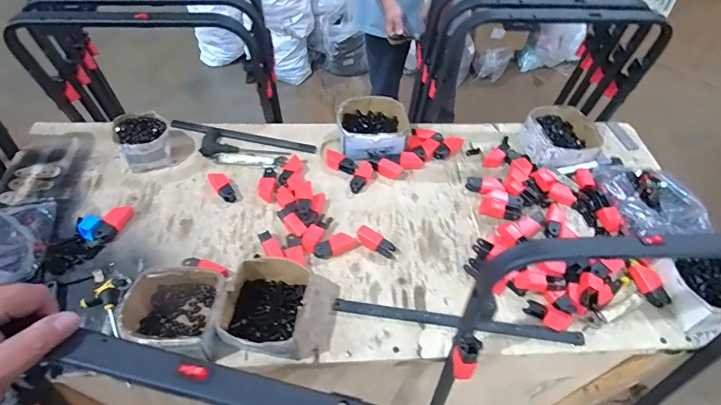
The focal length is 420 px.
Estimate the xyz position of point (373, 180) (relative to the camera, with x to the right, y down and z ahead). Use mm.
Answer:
(32, -53, 988)

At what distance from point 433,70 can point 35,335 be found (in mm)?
970

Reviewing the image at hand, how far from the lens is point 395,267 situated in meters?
0.84

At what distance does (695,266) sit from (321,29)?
204.9 centimetres

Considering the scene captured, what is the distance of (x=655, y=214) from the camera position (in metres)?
0.91

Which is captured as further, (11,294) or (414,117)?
(414,117)

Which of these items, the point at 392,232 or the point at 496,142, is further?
the point at 496,142

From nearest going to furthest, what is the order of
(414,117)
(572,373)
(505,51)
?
1. (572,373)
2. (414,117)
3. (505,51)

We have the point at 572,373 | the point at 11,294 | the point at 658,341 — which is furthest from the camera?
the point at 572,373

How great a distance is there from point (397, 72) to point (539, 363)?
110.7 cm

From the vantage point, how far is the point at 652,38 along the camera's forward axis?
1.02 meters

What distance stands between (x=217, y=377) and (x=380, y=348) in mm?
422

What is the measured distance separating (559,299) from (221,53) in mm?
2265

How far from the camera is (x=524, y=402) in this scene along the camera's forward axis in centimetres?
112.8

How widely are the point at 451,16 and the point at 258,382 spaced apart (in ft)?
2.90

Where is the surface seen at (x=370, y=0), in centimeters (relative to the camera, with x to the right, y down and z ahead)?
(3.1, -63.3, 130.8)

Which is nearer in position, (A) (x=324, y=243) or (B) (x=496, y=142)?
(A) (x=324, y=243)

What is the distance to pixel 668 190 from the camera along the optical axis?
0.98 metres

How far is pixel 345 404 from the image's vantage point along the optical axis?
1.228 feet

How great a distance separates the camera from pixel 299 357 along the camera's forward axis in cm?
72.2

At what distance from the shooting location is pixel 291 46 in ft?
7.27

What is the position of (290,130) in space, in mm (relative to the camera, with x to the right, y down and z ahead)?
(-182, -187, 1091)

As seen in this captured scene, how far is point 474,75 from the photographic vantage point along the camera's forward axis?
2563 millimetres
